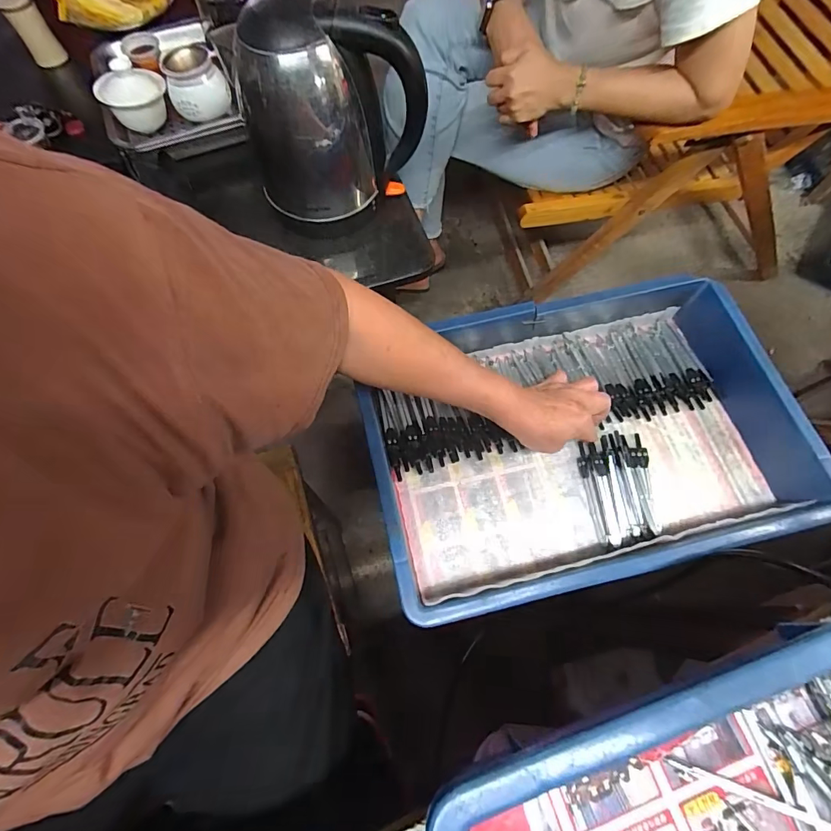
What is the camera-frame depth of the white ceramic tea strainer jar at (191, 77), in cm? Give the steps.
Opposite edges: (186, 45), (209, 121)
Physical span parallel to the image plane ~ 10.7 cm
Span in pixels = sqrt((209 - 186)**2 + (121 - 45)**2) = 79 px
Focal length ~ 440 px
Distance = focal length * physical span / span in pixels = 440 * 10.7 / 79 = 59.6 cm
